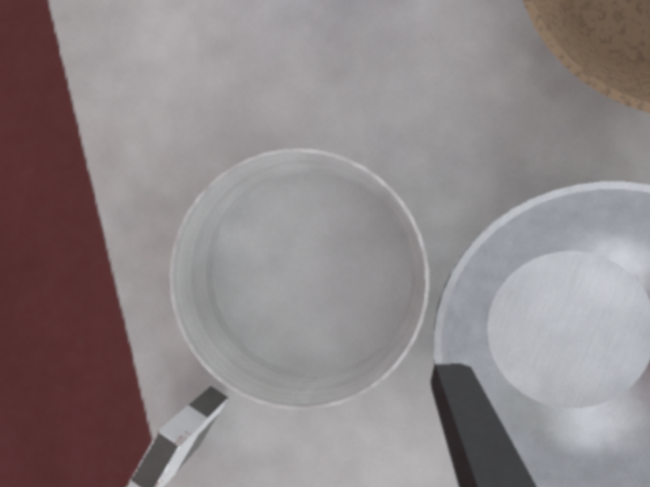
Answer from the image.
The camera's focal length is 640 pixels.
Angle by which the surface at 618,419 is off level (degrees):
39
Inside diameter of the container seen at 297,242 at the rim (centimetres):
11.3
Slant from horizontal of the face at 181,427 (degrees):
90
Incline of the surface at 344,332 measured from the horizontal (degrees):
0
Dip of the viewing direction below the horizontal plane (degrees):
84
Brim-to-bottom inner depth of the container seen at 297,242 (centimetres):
5.3
